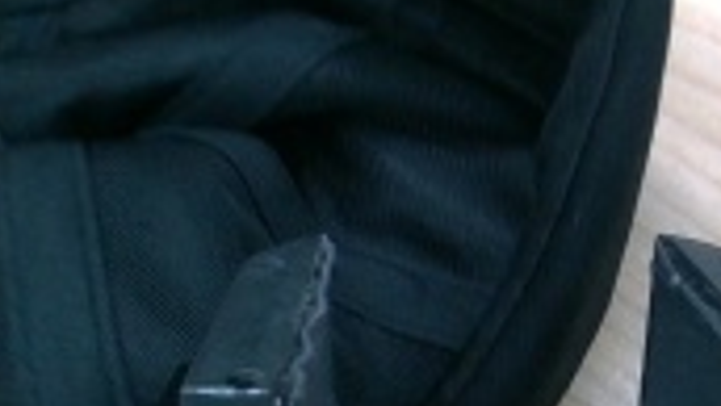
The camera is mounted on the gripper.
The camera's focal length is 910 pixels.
Which sits further from the lens, the cap at x=48, y=232 or point x=148, y=115?

Point x=148, y=115.

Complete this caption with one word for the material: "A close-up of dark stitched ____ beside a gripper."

Fabric

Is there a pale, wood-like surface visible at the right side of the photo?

Yes, a pale surface that looks like wood shows on the right.

Checking: how far is point x=396, y=69 from my camera right now? In metres, please.

0.168 meters.

What distance separates point x=44, y=48 from the camera? In metres, please.

0.193 meters.

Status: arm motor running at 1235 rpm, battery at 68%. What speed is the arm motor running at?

The arm motor is running at 1235 rpm.

Give me the range from the camera to point x=538, y=94. In metres, please.

0.162 meters.

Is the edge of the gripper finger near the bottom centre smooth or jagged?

Jagged and uneven

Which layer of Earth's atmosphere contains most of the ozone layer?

Most of the ozone layer is in the stratosphere.

